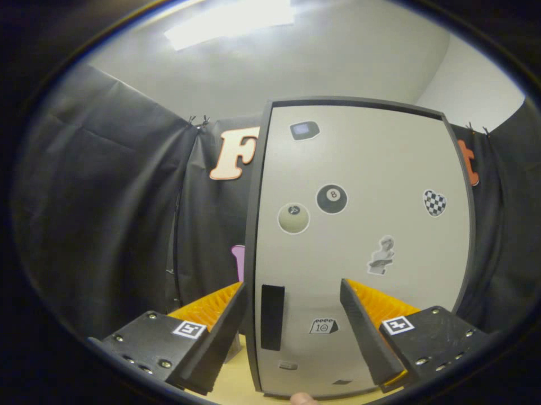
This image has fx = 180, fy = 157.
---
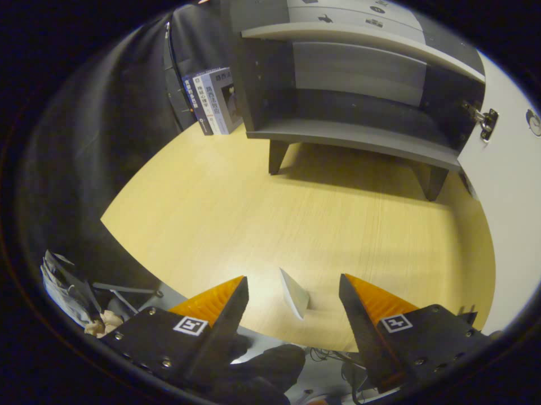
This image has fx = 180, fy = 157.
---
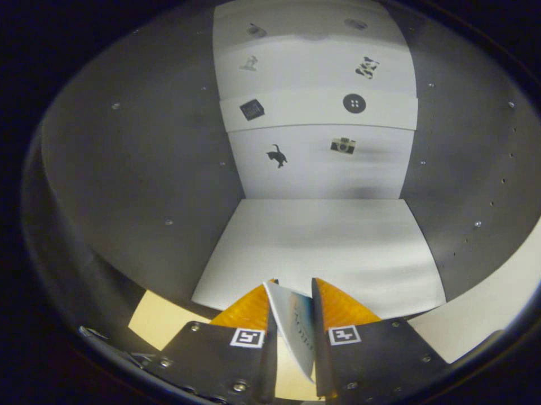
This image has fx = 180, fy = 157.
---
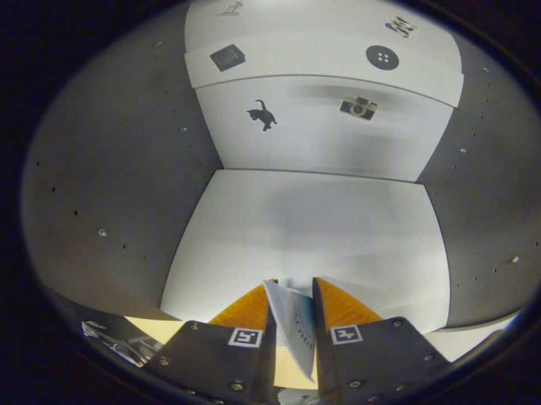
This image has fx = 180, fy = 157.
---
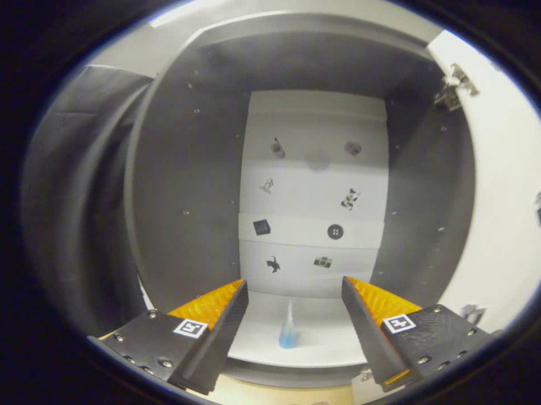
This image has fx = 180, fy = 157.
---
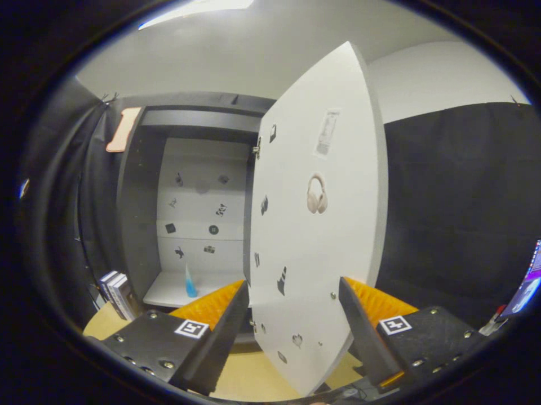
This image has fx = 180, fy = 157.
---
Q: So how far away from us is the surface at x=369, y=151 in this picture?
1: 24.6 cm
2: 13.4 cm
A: 2
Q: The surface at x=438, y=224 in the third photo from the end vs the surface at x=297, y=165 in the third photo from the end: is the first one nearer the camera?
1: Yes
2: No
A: 1
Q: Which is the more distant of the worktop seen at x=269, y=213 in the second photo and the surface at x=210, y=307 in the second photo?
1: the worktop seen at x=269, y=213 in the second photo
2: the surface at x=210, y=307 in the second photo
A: 1
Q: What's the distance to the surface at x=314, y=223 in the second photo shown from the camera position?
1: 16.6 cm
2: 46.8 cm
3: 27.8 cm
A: 3
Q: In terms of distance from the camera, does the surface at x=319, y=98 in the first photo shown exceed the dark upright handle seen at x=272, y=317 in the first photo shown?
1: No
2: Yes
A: 2
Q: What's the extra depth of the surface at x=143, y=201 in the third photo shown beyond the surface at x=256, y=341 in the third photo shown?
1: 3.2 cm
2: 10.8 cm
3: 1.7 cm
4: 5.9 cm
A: 2
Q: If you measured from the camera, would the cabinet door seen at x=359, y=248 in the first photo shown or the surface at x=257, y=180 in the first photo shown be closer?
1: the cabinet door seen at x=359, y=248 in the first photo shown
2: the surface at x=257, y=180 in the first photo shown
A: 1
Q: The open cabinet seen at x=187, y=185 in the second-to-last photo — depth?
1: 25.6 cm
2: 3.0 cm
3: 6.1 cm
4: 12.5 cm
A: 1
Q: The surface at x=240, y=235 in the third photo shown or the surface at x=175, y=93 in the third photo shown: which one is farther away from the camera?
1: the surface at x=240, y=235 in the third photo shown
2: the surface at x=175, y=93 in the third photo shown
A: 1
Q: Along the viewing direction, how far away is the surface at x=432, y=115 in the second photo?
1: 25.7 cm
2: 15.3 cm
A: 1
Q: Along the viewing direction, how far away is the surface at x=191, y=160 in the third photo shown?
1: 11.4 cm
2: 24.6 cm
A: 2
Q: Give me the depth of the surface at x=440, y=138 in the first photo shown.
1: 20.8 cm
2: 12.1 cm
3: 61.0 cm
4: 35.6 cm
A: 1
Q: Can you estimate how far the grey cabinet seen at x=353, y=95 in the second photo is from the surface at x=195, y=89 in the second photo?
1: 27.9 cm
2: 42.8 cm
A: 2
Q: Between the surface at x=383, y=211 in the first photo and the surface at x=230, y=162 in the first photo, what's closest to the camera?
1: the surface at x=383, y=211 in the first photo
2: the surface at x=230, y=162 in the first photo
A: 1
